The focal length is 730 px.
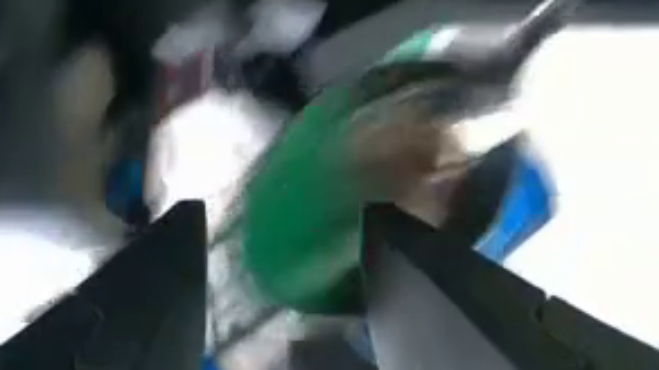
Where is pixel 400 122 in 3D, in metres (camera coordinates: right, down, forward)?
(0.010, -0.009, 0.111)

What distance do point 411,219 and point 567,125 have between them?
259 millimetres

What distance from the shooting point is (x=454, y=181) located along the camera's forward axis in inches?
4.61

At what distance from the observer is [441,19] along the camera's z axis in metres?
0.108

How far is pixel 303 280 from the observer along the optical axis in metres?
0.115

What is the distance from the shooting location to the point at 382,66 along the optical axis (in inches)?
4.34

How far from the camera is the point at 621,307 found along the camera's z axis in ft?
1.247

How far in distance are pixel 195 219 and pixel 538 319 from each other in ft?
0.148

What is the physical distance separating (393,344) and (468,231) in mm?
31

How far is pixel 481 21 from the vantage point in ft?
0.362

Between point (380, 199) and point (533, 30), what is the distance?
0.113 ft

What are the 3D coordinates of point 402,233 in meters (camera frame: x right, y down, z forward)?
(0.009, 0.006, 0.097)

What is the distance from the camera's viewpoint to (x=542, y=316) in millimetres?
76

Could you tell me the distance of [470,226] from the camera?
0.121m

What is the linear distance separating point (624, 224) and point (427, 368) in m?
0.286

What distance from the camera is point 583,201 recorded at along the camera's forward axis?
0.360 m

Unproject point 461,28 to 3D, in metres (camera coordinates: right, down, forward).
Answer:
(0.019, -0.023, 0.111)
